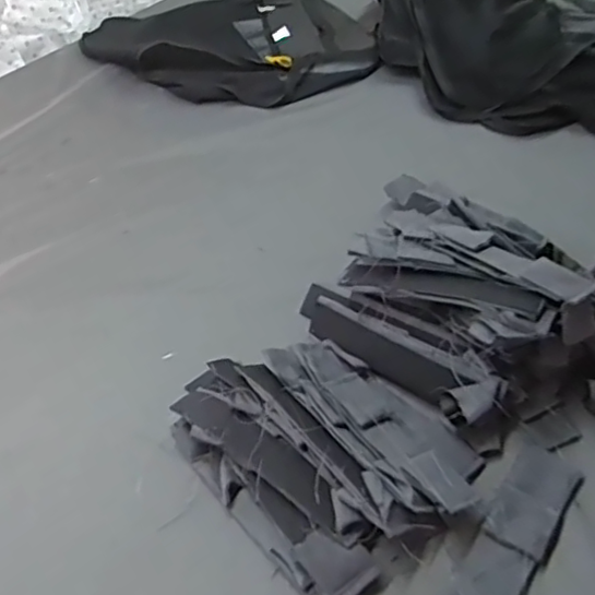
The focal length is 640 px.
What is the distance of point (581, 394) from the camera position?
670 mm

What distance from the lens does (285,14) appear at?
1356mm

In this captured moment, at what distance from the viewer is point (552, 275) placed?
613mm

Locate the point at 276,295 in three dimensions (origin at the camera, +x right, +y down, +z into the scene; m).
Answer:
(-0.028, -0.004, 0.763)

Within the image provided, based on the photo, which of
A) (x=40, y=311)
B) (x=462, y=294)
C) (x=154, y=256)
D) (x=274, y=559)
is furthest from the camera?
(x=154, y=256)

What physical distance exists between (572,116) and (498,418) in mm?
586

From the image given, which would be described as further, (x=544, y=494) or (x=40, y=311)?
(x=40, y=311)

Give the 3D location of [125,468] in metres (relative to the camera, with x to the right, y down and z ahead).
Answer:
(-0.163, 0.159, 0.601)

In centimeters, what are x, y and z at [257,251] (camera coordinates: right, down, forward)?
(-5.5, -6.1, 83.0)

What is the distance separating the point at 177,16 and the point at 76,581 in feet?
3.868

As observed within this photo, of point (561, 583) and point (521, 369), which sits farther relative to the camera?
point (521, 369)

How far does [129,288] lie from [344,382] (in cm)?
28.5

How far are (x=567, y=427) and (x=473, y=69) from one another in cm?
61.8

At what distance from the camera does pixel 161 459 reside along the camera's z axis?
2.003 feet

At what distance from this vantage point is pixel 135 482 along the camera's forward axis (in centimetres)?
59.2

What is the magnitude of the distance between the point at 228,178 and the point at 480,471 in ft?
1.787

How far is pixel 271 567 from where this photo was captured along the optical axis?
0.548 metres

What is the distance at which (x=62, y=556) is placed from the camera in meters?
0.541

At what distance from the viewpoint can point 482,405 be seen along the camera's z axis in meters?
0.610

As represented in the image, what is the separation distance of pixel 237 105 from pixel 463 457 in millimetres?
697

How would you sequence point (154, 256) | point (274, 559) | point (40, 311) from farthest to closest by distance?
point (154, 256) > point (40, 311) > point (274, 559)

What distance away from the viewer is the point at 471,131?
1026 millimetres

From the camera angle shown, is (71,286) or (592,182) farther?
(592,182)
